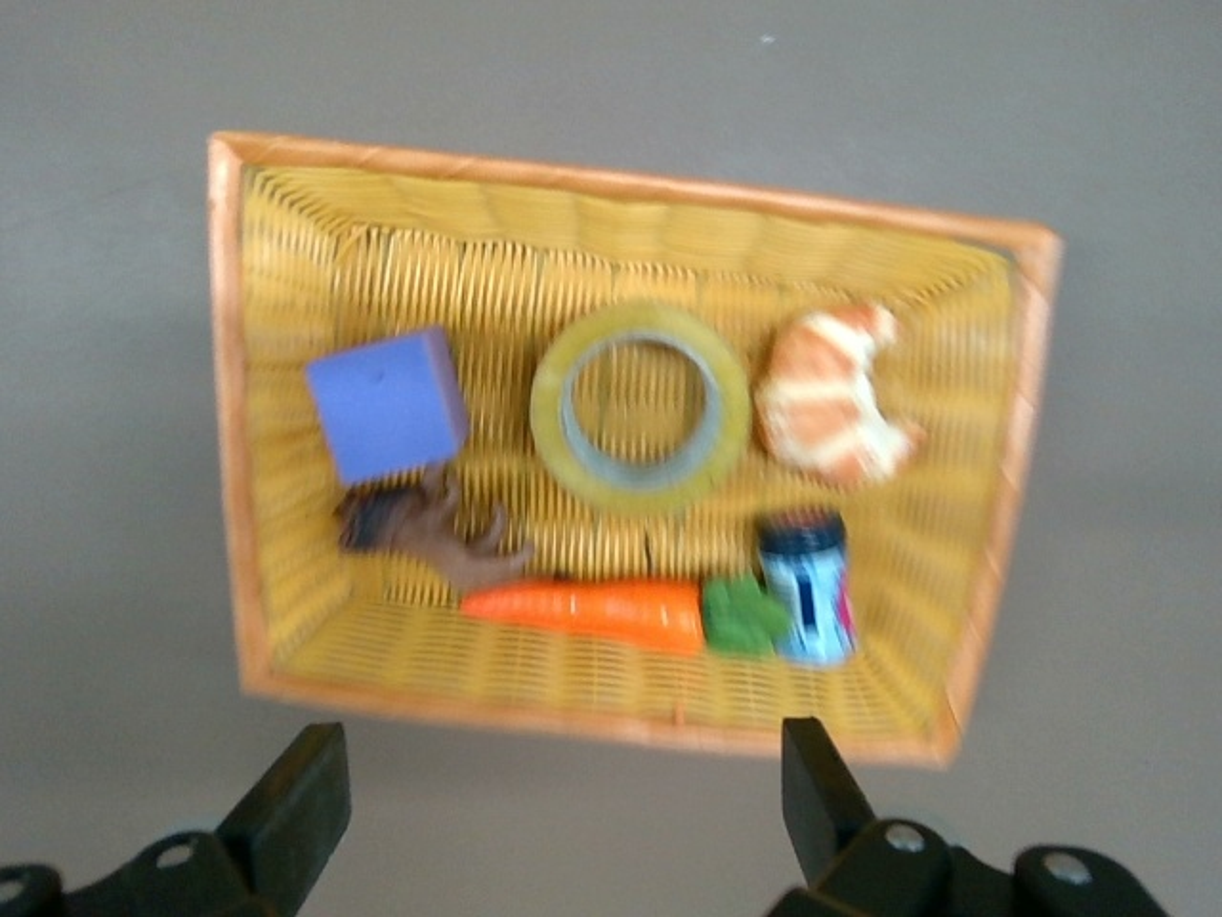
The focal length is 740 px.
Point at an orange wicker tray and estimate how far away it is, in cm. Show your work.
Pixel: (346, 243)
Edge pixels: (218, 413), (1021, 500)
Size in the image = √((1021 - 218)² + (500 - 413)²) = 808 px
Real size ≈ 39.9 cm
Distance = focal length × real size / size in the image = 740 × 39.9 / 808 = 36.5 cm
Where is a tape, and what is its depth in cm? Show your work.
Pixel: (617, 486)
Edge pixels: (531, 407), (749, 407)
Size in the image = 749 - 531 = 218 px
Real size ≈ 11.1 cm
Distance = focal length × real size / size in the image = 740 × 11.1 / 218 = 37.7 cm
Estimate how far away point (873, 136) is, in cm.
39.1
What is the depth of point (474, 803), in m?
0.479
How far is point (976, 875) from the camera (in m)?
0.103
